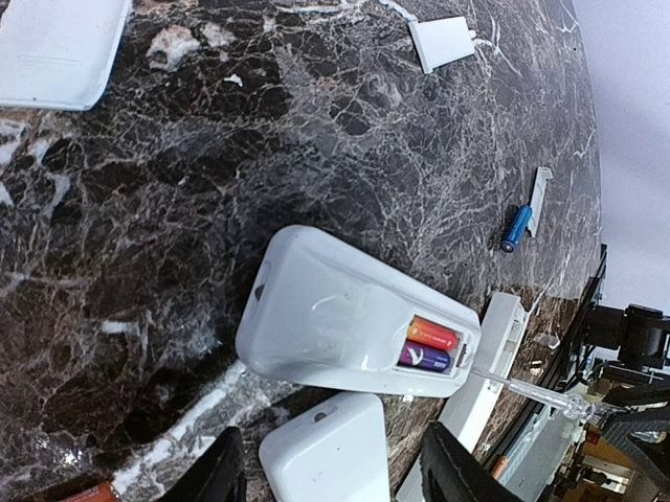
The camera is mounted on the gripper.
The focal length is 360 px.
1. To measure how far the blue battery seen at (508, 245) is from the gripper, holding the tape's zero end at the blue battery seen at (508, 245), which way would the tape run as seen from the camera, left or right?
left
2. To push the blue battery seen at (508, 245) away from the gripper, which side of it should your hand go on, right or left, as seen from the camera?
left
